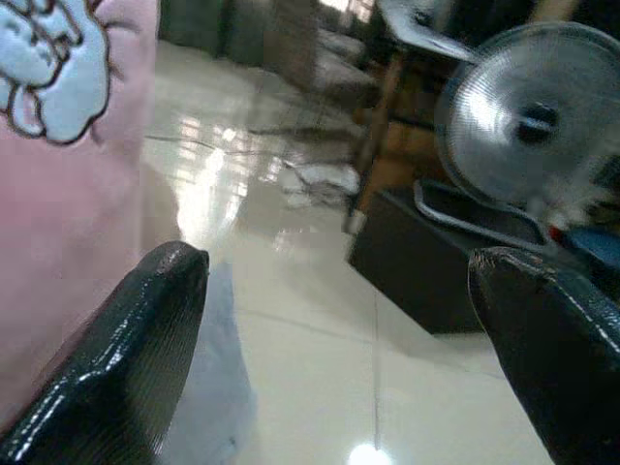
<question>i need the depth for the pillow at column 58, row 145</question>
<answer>In camera coordinates, the pillow at column 58, row 145 has a depth of 0.194 meters.</answer>
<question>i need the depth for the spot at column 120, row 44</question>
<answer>In camera coordinates, the spot at column 120, row 44 has a depth of 0.200 meters.</answer>
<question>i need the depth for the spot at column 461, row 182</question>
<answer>In camera coordinates, the spot at column 461, row 182 has a depth of 1.020 meters.</answer>
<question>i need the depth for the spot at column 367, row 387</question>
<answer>In camera coordinates, the spot at column 367, row 387 has a depth of 0.938 meters.</answer>
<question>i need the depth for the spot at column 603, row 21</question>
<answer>In camera coordinates, the spot at column 603, row 21 has a depth of 0.968 meters.</answer>
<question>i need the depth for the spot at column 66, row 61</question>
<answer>In camera coordinates, the spot at column 66, row 61 has a depth of 0.184 meters.</answer>
